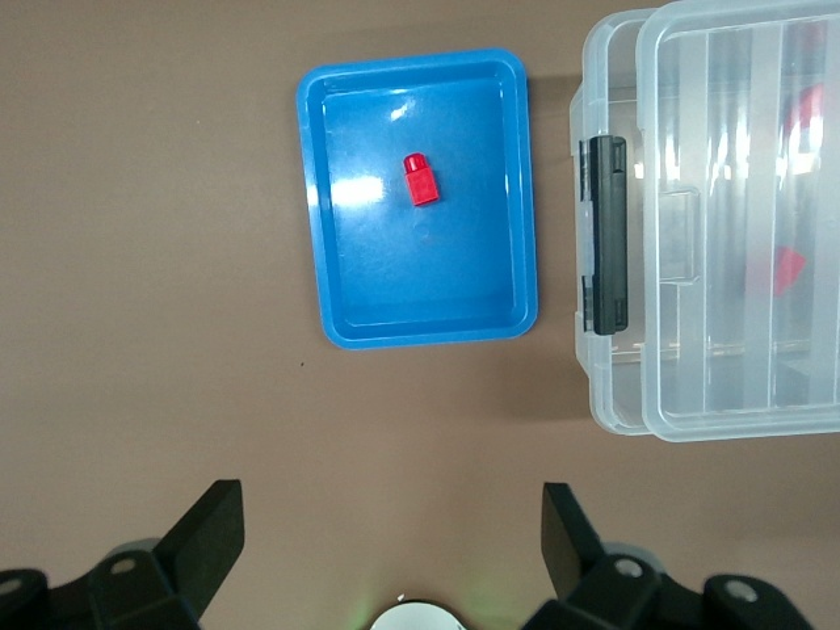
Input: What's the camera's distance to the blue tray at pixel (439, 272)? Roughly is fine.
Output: Approximately 64 centimeters.
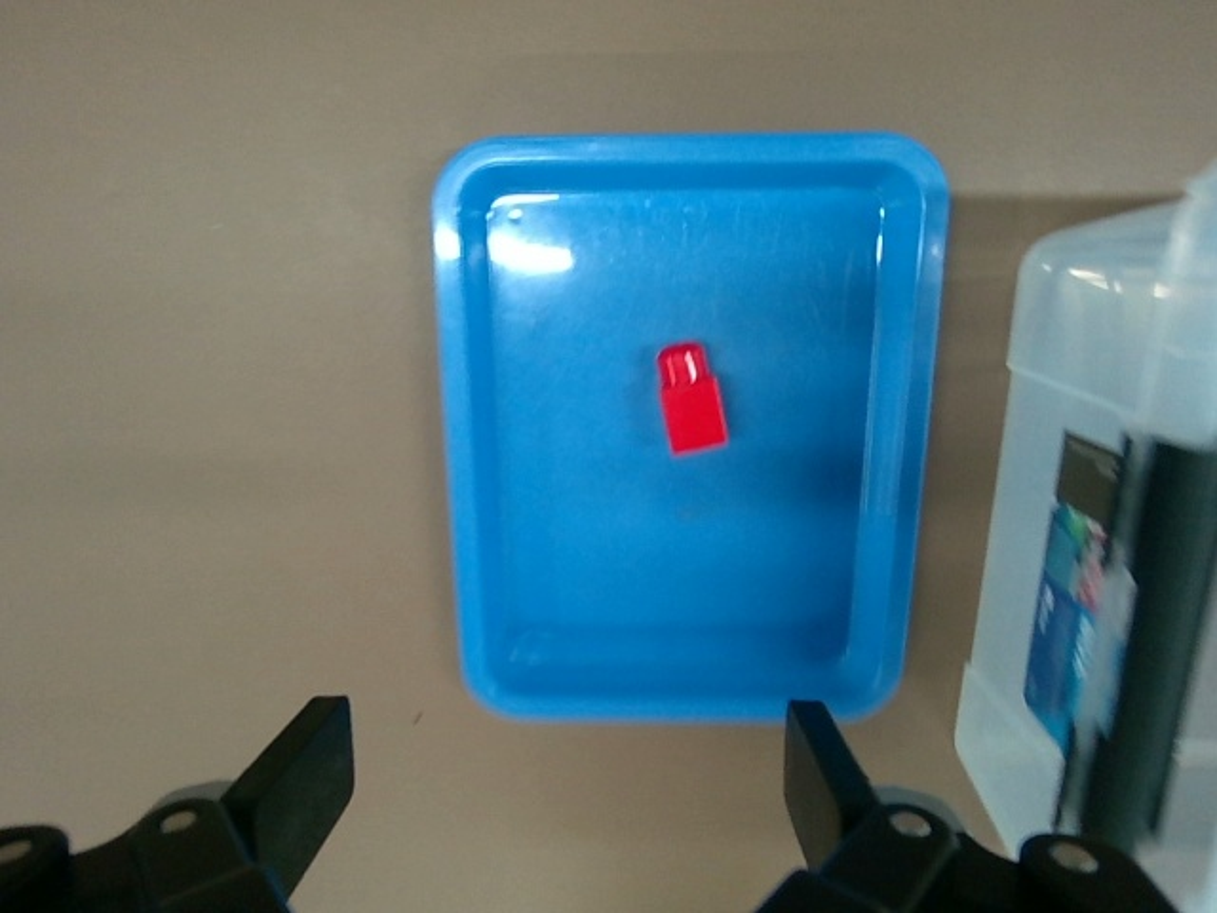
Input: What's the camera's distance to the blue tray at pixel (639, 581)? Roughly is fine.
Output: Approximately 45 centimeters.
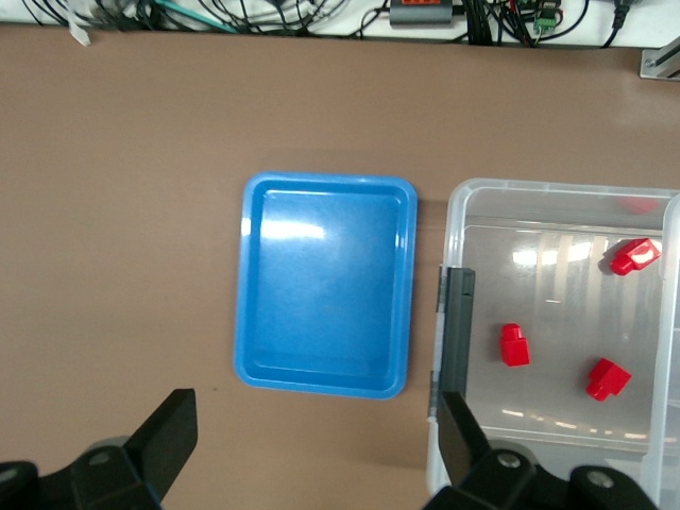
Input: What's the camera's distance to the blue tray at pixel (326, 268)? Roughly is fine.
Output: Approximately 65 centimeters.
